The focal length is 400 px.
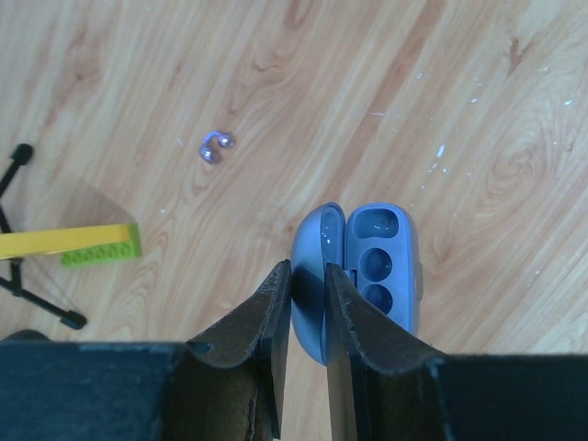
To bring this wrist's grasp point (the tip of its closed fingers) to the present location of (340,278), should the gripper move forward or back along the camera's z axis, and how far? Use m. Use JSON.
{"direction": "back", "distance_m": 0.027}

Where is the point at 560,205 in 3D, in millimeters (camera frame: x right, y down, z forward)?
(167, -9, 239)

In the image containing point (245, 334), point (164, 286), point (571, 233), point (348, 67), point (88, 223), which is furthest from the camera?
point (88, 223)

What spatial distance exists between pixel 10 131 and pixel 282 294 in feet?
1.538

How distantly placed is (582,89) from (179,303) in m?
0.344

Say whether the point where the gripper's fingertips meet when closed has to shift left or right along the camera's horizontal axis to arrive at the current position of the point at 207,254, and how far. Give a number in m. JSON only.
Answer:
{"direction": "left", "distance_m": 0.080}

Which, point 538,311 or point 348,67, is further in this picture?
point 348,67

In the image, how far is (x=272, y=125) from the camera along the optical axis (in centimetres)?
31.8

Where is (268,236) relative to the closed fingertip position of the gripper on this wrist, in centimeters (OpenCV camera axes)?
(-2.6, -0.6, 17.4)

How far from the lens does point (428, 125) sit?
0.884 feet

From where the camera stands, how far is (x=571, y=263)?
23.8cm

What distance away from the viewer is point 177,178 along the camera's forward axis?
0.357 m

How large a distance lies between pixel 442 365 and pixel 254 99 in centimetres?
31.3

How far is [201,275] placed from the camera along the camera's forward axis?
1.153ft

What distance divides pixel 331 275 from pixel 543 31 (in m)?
0.228

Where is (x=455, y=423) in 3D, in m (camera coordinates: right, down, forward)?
(0.013, 0.016, 0.031)

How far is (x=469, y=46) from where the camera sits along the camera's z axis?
25.7 centimetres

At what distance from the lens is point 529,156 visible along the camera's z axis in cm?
24.5

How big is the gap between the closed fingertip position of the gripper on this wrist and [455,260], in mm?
157

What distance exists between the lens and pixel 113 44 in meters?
0.380

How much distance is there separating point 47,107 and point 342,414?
46.1cm

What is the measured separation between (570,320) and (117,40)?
17.06 inches

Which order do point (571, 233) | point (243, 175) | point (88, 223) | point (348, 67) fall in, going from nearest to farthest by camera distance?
1. point (571, 233)
2. point (348, 67)
3. point (243, 175)
4. point (88, 223)

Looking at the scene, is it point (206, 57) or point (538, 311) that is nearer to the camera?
point (538, 311)

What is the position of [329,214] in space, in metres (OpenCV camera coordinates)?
(0.013, -0.002, 0.149)

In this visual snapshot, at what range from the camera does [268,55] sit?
31.6 cm

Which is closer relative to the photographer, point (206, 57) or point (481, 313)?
point (481, 313)
